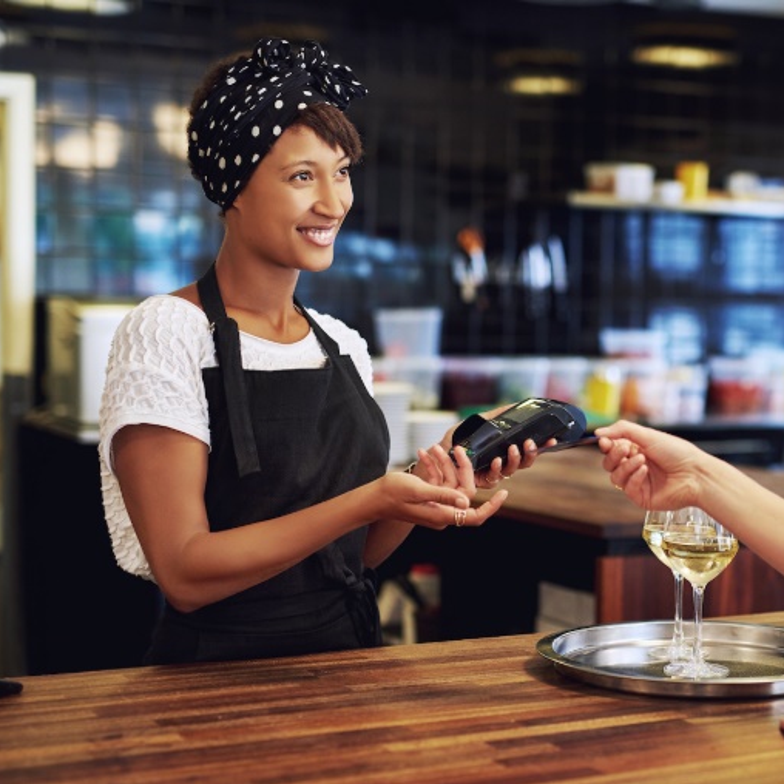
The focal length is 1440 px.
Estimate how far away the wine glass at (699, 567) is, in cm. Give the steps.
Edge pixels: (699, 509), (699, 678)
True span ≈ 22.2 cm
Apparent span = 678 - 509 = 169 px
Depth = focal length × true span / apparent span = 1440 × 22.2 / 169 = 189.2 cm
